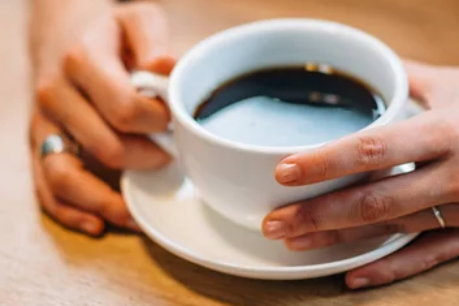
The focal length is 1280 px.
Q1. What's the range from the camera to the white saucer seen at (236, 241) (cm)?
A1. Approx. 54.5 centimetres

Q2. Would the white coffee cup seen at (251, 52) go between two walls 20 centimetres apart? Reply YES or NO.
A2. YES

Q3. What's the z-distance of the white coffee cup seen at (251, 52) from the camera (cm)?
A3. Approx. 57.1 centimetres

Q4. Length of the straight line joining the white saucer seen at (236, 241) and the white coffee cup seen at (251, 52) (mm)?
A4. Approx. 86 millimetres

